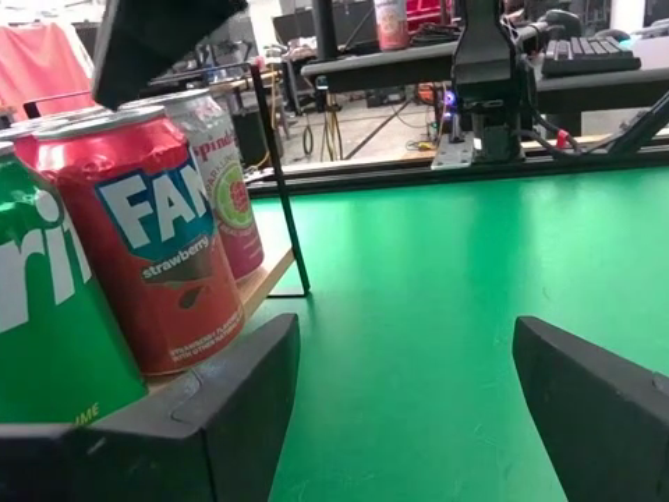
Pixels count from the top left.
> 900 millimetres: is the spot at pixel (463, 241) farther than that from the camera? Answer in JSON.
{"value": false}
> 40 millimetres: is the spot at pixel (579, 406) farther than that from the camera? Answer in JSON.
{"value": true}
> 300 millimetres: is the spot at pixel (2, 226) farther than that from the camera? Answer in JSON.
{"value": false}
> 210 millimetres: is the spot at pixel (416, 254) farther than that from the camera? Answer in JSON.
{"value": true}
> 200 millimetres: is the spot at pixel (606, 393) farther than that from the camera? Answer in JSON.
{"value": false}
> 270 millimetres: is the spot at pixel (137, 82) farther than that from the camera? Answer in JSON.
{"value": false}
